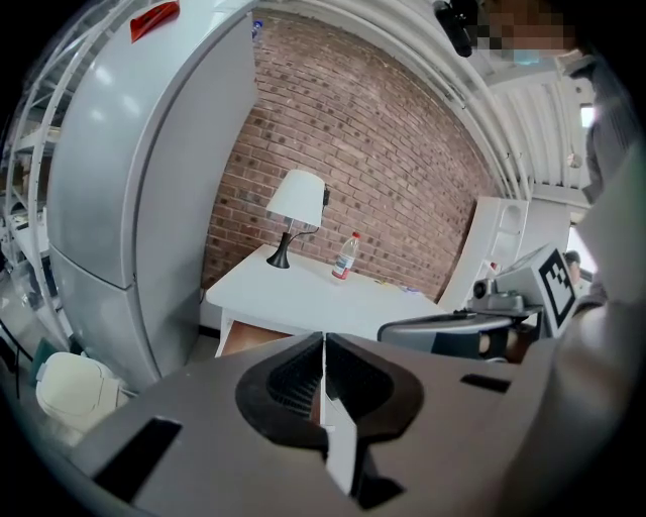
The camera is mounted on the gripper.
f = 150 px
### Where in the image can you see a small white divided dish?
can't see any small white divided dish

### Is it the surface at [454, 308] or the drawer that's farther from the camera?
surface at [454, 308]

